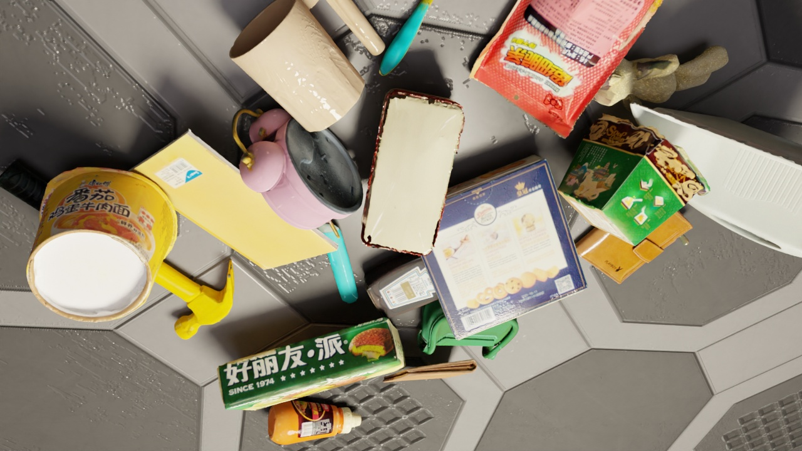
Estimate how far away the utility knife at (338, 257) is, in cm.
75.6
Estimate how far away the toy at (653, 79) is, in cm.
63.4
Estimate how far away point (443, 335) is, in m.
0.792
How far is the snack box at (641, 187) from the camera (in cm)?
66.2
